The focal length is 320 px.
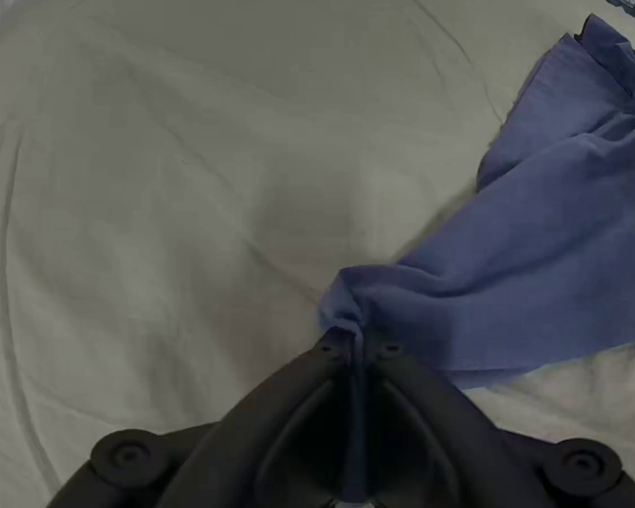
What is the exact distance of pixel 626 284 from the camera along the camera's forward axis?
0.122m

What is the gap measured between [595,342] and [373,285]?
0.401 feet

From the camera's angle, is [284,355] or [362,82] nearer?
[284,355]

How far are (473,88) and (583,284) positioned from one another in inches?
6.08

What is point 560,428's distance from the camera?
0.107 m

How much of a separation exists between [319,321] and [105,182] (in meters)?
0.139

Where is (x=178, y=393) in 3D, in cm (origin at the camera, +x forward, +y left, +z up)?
(11.7, 5.7, -5.8)

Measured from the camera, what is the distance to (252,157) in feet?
0.526

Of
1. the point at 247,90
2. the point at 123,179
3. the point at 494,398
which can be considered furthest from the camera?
the point at 247,90

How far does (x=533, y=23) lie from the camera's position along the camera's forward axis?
0.259m

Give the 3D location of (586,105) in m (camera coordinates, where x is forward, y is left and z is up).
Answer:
(0.181, -0.224, 0.116)

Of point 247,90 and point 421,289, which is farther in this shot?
point 247,90

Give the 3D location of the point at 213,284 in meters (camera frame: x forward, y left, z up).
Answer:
(0.135, 0.045, -0.014)

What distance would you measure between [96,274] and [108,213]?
0.110 ft

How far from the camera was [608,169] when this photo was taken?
147 mm

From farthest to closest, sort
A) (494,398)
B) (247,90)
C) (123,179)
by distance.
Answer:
(247,90)
(123,179)
(494,398)

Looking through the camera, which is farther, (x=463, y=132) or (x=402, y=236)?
(x=463, y=132)

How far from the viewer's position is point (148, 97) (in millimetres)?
180

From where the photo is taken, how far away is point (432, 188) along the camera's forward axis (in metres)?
0.154

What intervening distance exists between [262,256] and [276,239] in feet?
0.033

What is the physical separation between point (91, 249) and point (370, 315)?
13.9 centimetres

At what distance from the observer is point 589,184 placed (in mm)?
145

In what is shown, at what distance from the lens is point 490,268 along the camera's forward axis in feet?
0.434
